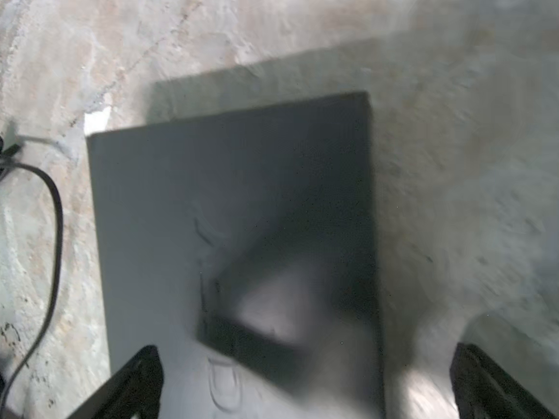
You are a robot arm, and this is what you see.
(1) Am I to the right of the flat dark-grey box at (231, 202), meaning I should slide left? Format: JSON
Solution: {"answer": true}
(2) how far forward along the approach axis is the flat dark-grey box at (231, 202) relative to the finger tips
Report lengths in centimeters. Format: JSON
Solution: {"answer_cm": 2.1}
